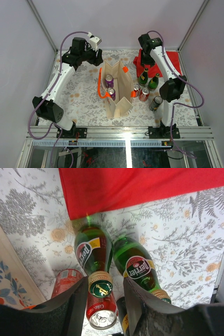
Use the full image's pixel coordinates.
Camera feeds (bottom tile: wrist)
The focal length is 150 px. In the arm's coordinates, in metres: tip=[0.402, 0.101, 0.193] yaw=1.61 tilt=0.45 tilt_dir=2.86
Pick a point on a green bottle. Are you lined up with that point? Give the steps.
Green bottle: at (94, 251)
Spot straight below the gripper: (104, 271)
Error right in the picture: about -0.008 m
Error up in the picture: about 0.004 m
Picture right, in the arm's axes = (cos(yaw), sin(yaw)) = (cos(1.61), sin(1.61)) = (-0.039, 0.999)
Picture up, in the arm's axes = (-sin(yaw), cos(yaw)) = (-0.999, -0.039)
Move = error right * picture right + error up * picture up = -0.008 * (-0.039, 0.999) + 0.004 * (-0.999, -0.039) = (-0.004, -0.008) m
Goal = tip + move = (0.402, 0.101) + (-0.004, -0.008) = (0.398, 0.093) m
Distance to move = sqrt((-0.004)^2 + (-0.008)^2) = 0.009 m
Lined up (within 0.02 m)? 0.009 < 0.02, so yes
